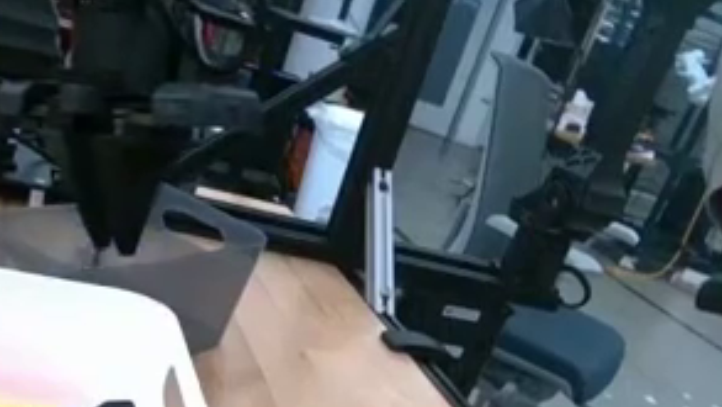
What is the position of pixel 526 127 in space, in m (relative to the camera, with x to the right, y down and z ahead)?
(0.401, -0.184, 2.117)

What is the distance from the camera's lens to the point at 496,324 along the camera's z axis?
2.992 ft

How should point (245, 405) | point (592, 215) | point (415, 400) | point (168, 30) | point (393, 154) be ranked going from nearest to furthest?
point (168, 30)
point (245, 405)
point (415, 400)
point (393, 154)
point (592, 215)

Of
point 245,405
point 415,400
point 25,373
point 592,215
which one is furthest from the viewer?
point 592,215

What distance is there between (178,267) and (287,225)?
0.375 metres

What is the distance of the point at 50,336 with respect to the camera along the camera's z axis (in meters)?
0.378

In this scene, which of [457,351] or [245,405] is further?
[457,351]

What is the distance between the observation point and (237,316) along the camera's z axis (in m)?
0.613

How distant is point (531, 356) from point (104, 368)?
1600mm

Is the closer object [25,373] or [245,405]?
[25,373]

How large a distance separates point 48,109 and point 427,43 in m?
0.413

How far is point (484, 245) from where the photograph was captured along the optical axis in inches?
73.53

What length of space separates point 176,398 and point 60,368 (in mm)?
90

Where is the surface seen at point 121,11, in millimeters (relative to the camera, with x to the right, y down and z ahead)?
(-127, -101, 423)

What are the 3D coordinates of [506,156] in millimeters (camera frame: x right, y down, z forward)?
(338, -106, 2011)

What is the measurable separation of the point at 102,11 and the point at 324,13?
3.530 metres

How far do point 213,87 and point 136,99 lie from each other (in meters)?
0.054

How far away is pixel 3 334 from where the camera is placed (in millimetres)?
369

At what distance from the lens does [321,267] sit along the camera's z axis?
0.802 metres

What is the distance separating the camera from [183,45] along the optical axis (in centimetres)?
42.1

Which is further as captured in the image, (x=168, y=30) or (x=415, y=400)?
(x=415, y=400)

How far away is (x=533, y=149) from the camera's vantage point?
2.121 metres

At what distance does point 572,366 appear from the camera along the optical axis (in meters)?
1.873
